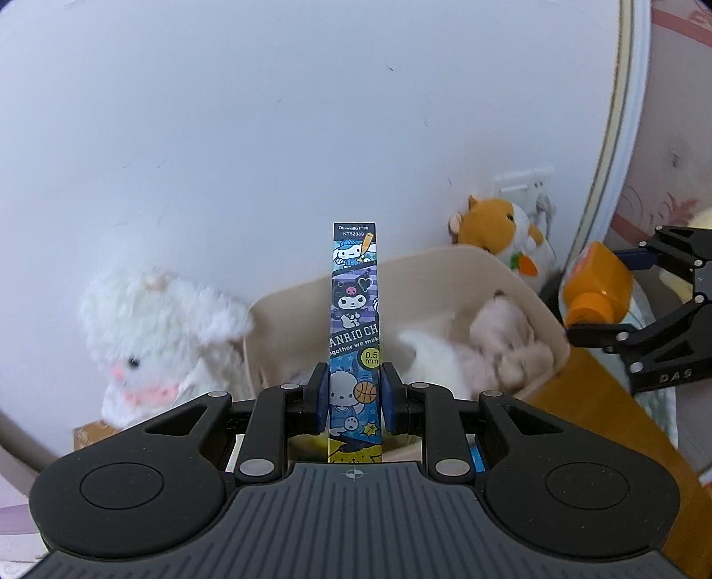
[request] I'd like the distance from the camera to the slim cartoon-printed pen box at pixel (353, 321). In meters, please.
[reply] 0.144 meters.
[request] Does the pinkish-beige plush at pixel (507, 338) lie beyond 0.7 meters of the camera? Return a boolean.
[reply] False
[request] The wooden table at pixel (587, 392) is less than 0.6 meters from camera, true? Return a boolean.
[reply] True
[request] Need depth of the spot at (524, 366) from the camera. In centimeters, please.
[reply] 29.6 centimeters.
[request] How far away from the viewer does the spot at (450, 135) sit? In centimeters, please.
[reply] 35.0 centimeters.
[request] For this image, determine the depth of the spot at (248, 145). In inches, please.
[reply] 10.7 inches.
